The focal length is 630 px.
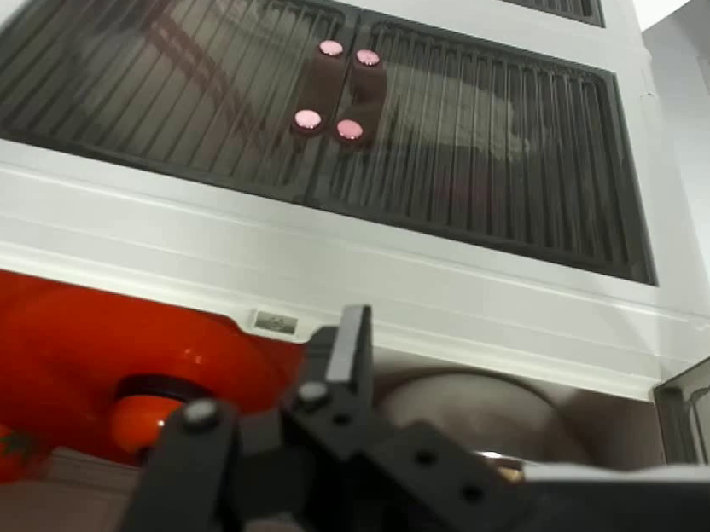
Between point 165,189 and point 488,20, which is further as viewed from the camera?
point 488,20

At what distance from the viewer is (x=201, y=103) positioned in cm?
36.8

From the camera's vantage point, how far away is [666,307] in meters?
0.314

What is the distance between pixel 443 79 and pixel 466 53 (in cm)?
4.0

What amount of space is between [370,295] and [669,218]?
0.195m

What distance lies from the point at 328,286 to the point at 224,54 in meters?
0.192

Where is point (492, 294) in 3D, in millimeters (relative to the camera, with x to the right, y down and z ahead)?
(69, 14, 308)

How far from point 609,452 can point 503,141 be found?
199mm

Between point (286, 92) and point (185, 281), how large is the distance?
0.518ft

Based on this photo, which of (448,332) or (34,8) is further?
(34,8)

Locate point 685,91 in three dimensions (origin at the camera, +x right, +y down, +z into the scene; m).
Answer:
(0.580, -0.307, 1.043)

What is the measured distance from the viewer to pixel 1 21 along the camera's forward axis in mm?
381

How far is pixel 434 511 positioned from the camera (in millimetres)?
82

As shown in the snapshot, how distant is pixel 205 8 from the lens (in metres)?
0.429

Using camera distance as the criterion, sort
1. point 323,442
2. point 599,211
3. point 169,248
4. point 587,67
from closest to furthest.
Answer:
1. point 323,442
2. point 169,248
3. point 599,211
4. point 587,67

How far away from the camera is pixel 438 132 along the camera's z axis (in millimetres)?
388

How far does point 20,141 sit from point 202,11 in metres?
0.162

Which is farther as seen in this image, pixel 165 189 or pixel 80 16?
pixel 80 16

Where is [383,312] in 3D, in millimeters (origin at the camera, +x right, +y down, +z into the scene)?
(14, 22, 291)

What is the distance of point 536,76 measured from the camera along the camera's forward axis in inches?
17.22

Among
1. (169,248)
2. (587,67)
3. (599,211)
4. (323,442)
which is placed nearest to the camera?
(323,442)

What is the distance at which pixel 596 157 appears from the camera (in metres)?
0.392

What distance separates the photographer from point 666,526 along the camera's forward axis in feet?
0.274
